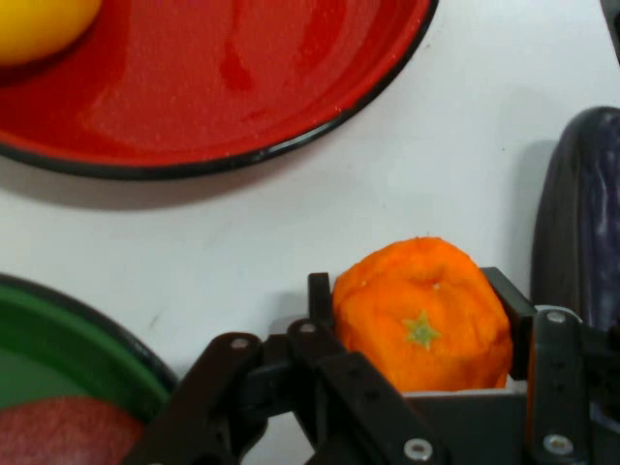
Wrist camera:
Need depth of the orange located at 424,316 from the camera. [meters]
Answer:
0.159 m.
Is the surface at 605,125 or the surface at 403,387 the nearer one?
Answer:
The surface at 403,387.
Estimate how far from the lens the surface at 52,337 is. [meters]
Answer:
0.194 m.
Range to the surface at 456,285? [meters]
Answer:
0.168 m.
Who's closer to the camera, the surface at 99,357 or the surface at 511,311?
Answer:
The surface at 511,311.
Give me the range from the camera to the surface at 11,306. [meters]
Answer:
0.189 m.
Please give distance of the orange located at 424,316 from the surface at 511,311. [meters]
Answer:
0.024 m.
